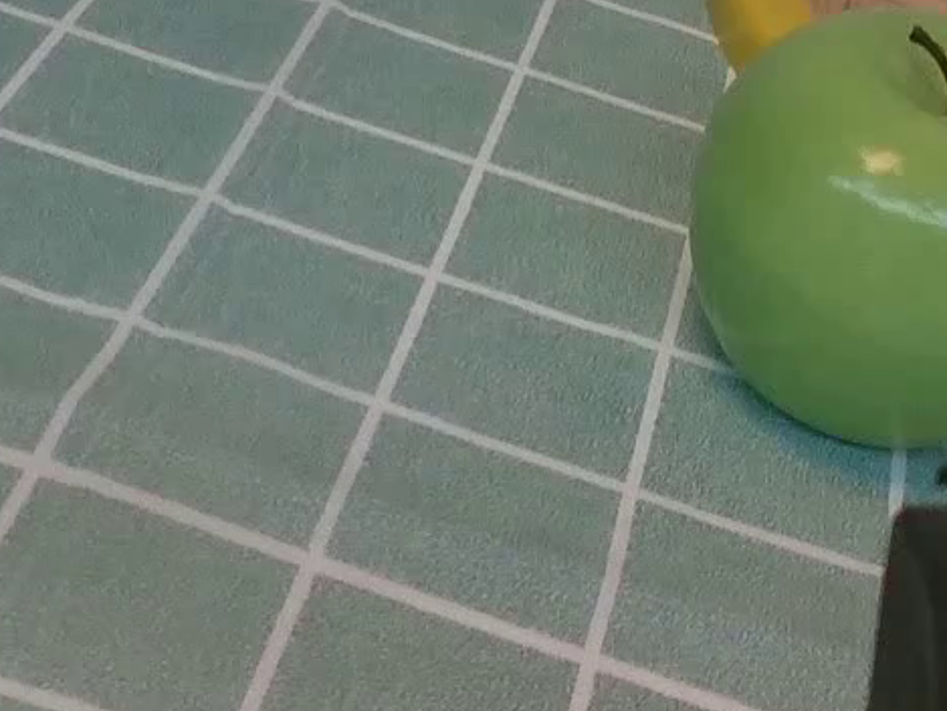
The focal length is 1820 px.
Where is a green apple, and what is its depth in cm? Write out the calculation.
Pixel: (915, 213)
Edge pixels: (883, 445), (937, 14)
Apparent size = sqrt((937 - 883)^2 + (445 - 14)^2) = 434 px
Physical size ≈ 7.9 cm
Depth = focal length * physical size / apparent size = 1820 * 7.9 / 434 = 33.1 cm
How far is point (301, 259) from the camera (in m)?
0.354
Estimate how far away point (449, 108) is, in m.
0.404
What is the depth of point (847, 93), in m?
0.321
